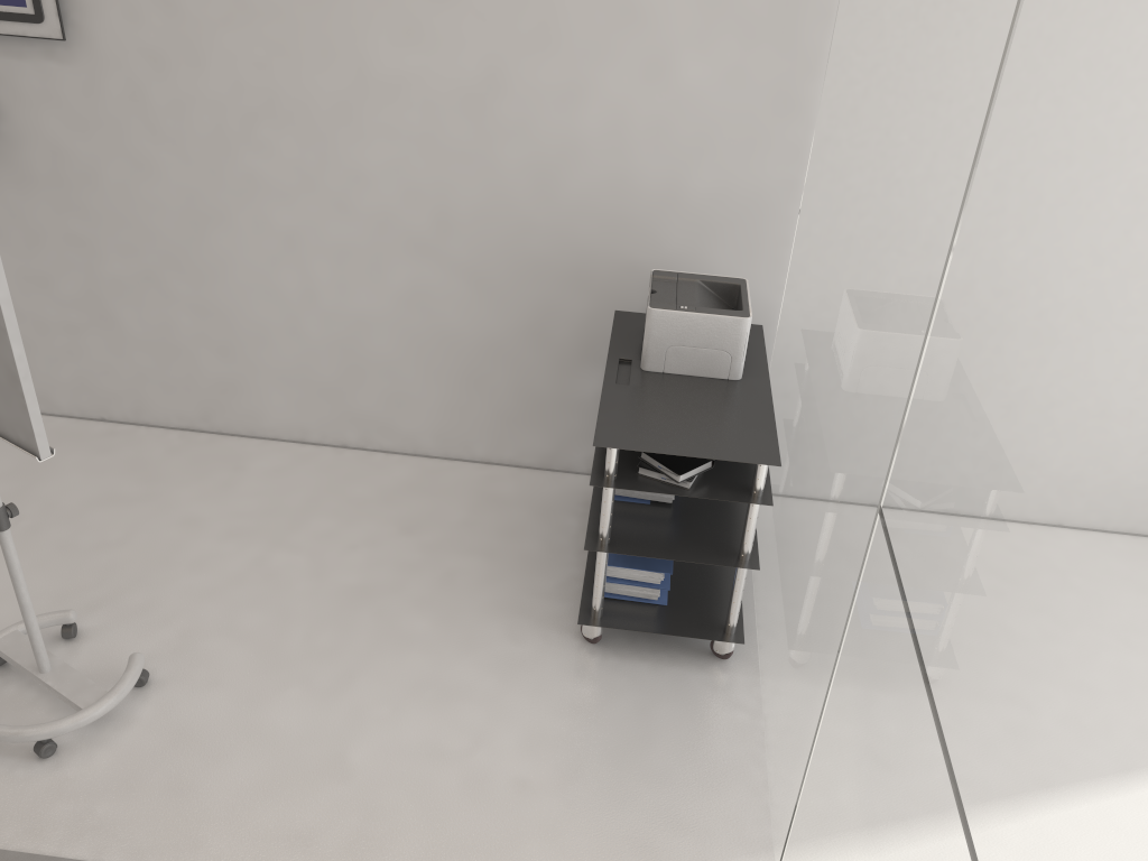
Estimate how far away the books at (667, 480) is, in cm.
316.6
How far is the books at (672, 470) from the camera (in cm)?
314.6
